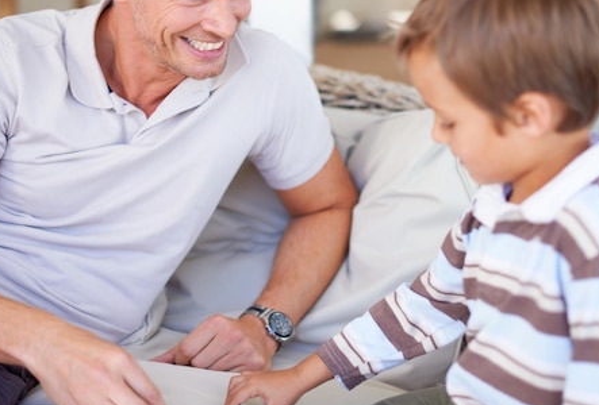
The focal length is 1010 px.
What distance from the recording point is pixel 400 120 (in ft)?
6.84

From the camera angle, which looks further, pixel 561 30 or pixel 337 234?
pixel 337 234

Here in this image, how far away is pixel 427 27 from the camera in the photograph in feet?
3.86

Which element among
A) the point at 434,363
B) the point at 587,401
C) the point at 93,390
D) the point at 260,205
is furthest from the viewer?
the point at 260,205

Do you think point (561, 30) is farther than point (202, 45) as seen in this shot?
No

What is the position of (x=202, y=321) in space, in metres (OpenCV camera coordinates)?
(-0.19, 0.23, 1.97)

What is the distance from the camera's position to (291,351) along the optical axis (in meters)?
1.96

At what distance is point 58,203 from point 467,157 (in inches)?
35.0

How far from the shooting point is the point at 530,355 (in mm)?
1163

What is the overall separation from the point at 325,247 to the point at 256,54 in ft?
1.32

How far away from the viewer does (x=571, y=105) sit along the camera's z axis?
113cm

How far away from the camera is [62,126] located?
1818 mm

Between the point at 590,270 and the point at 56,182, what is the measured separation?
1.03 m

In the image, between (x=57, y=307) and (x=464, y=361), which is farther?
(x=57, y=307)

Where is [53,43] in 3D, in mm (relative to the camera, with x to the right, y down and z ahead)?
(-454, -293, 1862)

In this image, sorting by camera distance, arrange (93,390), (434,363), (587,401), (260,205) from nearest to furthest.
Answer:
1. (587,401)
2. (93,390)
3. (434,363)
4. (260,205)

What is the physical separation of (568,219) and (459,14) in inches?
10.5

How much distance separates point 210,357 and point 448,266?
560 mm

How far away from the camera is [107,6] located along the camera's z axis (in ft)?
6.48

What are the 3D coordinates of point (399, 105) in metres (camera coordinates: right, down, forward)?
(0.23, -0.22, 2.33)

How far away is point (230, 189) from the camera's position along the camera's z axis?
7.05 ft

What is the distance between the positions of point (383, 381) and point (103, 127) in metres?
0.68

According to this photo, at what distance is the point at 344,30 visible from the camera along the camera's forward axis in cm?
798
